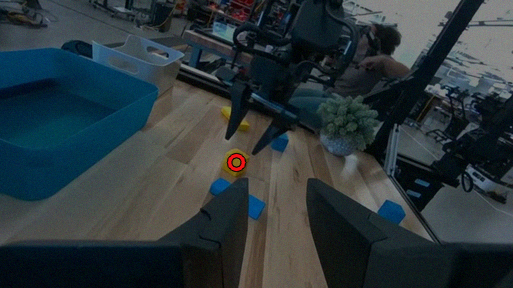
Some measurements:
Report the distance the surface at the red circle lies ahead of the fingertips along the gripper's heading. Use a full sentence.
Along the gripper's pointing direction, the surface at the red circle lies ahead of the fingertips by 0.277 m.
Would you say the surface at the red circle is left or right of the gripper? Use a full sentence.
To line up with the surface at the red circle, the gripper must shift left.
